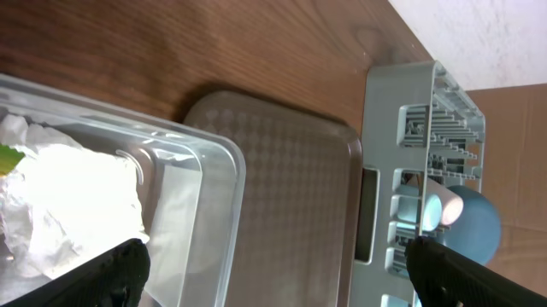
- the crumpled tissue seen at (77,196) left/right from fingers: left 11.4 centimetres
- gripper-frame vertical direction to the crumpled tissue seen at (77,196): down
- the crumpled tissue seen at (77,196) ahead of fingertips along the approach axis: 6.2 centimetres
